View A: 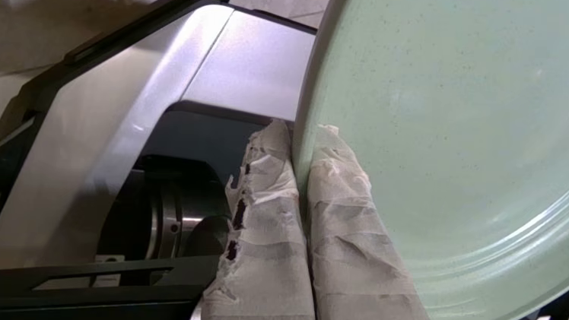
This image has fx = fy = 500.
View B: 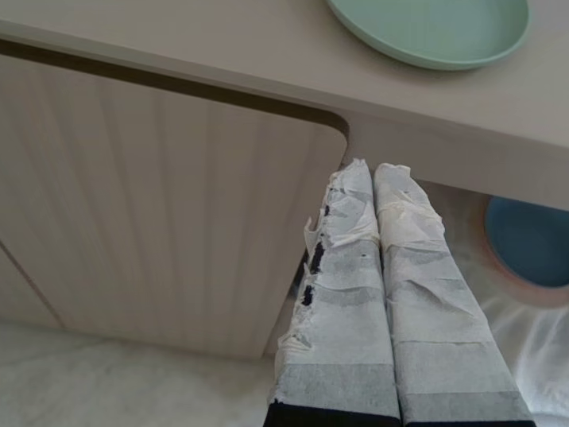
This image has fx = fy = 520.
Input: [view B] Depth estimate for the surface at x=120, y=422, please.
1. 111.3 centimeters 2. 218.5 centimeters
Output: 1
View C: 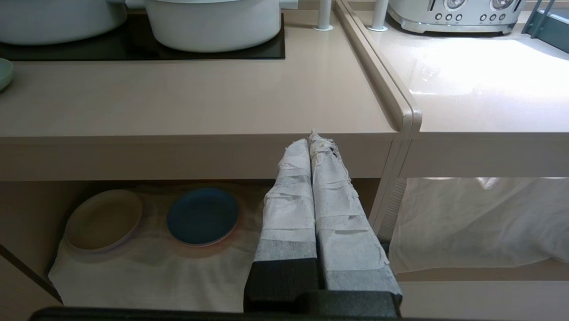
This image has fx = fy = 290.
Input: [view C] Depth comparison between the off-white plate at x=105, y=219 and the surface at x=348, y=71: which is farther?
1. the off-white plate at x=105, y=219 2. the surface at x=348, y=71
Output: 1
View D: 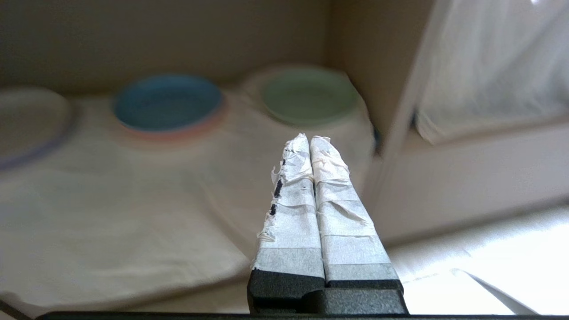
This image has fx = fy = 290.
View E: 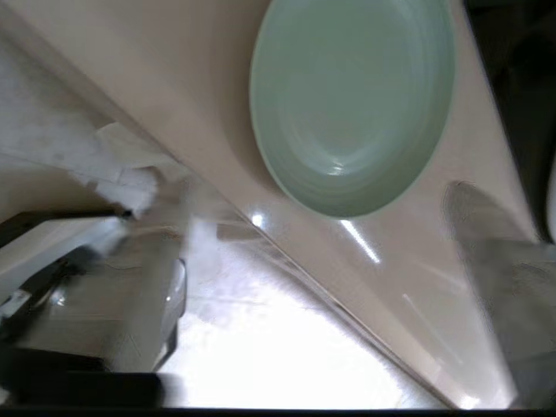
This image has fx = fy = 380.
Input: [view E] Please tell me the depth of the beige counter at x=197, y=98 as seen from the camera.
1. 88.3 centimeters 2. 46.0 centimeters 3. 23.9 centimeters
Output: 3
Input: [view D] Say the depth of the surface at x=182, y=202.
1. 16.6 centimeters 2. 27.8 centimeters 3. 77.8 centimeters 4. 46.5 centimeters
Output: 4
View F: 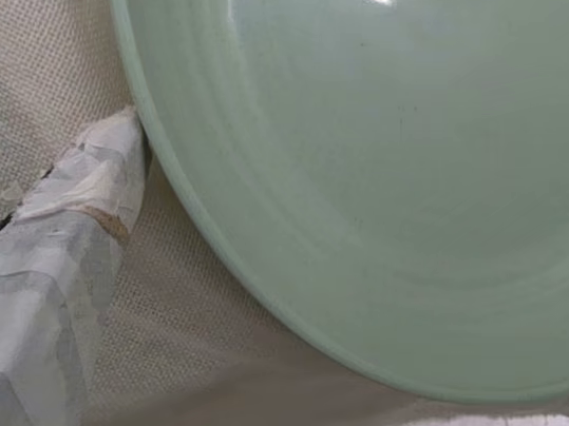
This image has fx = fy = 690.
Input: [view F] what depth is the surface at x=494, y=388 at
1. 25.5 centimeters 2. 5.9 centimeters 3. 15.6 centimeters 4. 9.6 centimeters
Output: 3
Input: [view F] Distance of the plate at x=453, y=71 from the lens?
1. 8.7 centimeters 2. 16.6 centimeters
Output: 2
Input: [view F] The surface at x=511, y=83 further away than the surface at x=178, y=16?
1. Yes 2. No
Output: 1
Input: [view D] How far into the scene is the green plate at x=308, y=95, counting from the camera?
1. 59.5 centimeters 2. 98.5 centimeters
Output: 1
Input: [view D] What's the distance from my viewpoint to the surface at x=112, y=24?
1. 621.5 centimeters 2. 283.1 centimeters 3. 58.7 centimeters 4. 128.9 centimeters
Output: 3
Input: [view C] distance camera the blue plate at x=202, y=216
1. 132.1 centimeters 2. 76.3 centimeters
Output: 2
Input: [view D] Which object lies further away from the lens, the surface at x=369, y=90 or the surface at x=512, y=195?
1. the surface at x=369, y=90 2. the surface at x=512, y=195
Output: 2
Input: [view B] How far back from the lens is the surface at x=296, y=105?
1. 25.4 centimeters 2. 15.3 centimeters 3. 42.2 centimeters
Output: 3
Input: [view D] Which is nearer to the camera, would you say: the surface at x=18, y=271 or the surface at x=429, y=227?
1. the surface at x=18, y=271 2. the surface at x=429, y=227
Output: 1
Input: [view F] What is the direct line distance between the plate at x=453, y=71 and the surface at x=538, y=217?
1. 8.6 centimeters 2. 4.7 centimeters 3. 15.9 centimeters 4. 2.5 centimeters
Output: 2
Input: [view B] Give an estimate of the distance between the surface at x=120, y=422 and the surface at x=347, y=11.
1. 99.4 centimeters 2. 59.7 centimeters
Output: 1
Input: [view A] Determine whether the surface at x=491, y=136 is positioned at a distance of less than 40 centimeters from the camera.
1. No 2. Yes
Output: 2
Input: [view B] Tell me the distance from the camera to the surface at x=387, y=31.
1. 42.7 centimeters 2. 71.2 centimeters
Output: 1
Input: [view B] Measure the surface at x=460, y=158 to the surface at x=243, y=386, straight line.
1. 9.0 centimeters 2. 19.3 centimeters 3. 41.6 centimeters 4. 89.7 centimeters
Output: 4
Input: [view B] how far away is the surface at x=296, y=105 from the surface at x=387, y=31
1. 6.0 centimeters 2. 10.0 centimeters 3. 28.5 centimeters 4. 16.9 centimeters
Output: 2
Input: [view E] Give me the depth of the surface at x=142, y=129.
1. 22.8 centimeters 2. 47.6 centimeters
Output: 1
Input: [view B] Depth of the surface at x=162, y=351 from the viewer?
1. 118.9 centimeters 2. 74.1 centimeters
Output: 1
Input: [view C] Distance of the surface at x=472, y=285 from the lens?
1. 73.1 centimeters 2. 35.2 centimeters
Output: 1
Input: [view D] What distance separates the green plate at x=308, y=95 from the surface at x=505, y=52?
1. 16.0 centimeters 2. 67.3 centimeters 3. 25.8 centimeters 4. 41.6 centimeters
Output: 4
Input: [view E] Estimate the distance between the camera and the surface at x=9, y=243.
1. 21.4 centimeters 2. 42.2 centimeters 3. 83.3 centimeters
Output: 3
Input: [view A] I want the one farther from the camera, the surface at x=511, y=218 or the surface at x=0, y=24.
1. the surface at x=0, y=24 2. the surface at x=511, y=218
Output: 1
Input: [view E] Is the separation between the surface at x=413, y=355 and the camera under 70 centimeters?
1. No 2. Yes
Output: 2
